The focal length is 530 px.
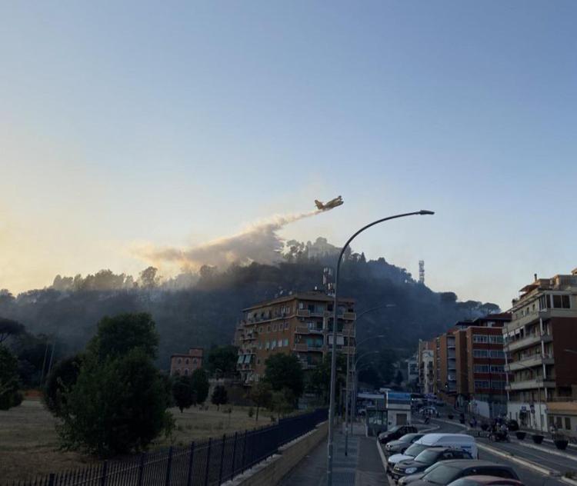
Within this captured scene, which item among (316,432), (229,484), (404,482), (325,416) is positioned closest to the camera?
(229,484)

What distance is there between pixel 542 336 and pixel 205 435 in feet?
186

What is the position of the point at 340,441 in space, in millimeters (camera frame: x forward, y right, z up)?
(42344, 4115, -15697)

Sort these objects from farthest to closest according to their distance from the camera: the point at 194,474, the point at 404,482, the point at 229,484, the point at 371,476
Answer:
the point at 371,476 → the point at 404,482 → the point at 229,484 → the point at 194,474

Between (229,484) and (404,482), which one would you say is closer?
(229,484)

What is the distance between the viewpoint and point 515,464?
29.0 meters

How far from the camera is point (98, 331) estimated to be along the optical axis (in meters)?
60.9

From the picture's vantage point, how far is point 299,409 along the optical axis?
71.7 meters

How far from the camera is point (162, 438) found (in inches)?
1116

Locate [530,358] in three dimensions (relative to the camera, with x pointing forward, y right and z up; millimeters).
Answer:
(75625, 34240, -16385)

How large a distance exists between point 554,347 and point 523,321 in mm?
9826

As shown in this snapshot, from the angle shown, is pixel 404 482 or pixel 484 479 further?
pixel 404 482

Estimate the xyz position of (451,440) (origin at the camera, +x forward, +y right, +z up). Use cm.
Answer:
(2461, 749, -909)

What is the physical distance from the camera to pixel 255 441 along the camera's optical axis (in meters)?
15.9

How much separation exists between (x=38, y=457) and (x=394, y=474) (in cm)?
1319

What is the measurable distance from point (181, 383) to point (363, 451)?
30595mm

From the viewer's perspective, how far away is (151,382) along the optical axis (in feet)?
68.3

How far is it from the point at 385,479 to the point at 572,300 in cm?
5909

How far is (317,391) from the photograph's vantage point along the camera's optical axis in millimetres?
79062

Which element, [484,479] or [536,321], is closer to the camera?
[484,479]

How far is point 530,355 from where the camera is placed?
7744 centimetres

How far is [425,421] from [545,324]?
69.0 feet

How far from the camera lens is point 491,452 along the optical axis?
119ft
